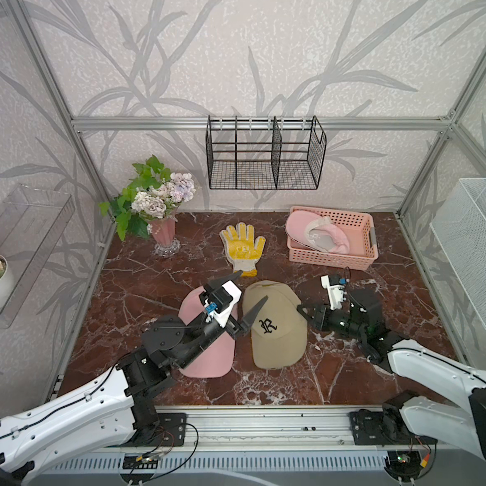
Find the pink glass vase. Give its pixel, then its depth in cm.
(164, 229), 98.9 cm
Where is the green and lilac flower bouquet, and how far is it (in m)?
(151, 200), 0.843 m
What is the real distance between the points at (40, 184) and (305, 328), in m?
0.836
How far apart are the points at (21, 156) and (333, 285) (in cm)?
86.7
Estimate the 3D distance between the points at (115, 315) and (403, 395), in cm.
81.1
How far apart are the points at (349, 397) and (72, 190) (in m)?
1.048
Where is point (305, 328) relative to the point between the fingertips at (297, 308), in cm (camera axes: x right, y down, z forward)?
1.7, 4.8, -2.4
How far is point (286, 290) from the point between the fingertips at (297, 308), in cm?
5.9
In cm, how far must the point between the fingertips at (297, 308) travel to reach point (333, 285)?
12.5
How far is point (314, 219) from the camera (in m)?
1.111
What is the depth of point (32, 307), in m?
0.836
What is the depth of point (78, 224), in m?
1.048
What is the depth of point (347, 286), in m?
0.783
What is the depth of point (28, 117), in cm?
80.7
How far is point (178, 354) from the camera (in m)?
0.502
